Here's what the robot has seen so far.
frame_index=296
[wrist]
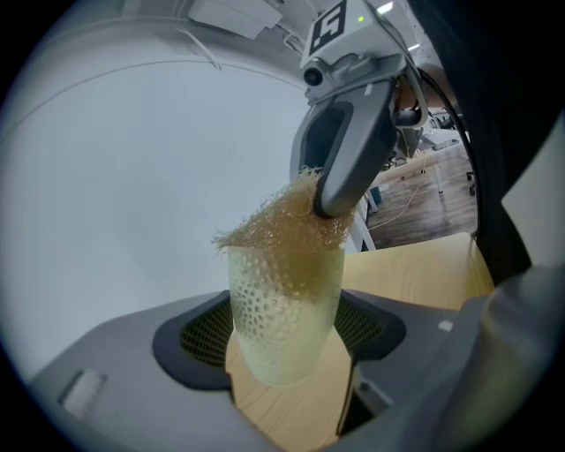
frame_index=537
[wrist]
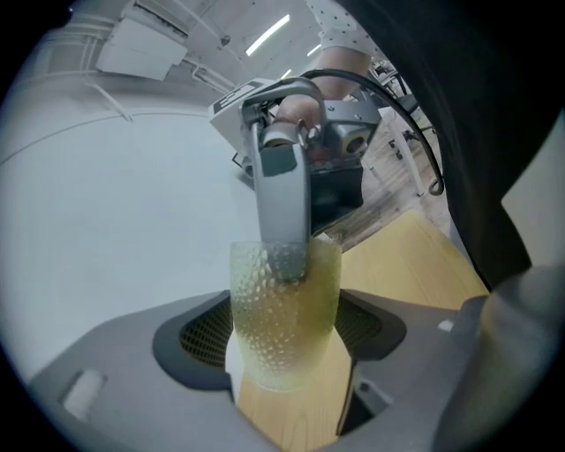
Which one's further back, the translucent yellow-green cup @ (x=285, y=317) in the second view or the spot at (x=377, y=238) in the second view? spot at (x=377, y=238) in the second view
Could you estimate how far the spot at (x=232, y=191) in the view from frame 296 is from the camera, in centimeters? 47.9
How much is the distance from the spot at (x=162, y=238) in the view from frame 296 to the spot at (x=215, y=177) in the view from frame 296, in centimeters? 27.5
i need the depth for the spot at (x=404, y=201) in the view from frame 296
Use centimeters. 134.5
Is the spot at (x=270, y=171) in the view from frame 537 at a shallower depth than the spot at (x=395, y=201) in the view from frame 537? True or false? true
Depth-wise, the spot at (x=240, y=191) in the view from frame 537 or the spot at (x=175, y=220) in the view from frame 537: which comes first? spot at (x=175, y=220) in the view from frame 537
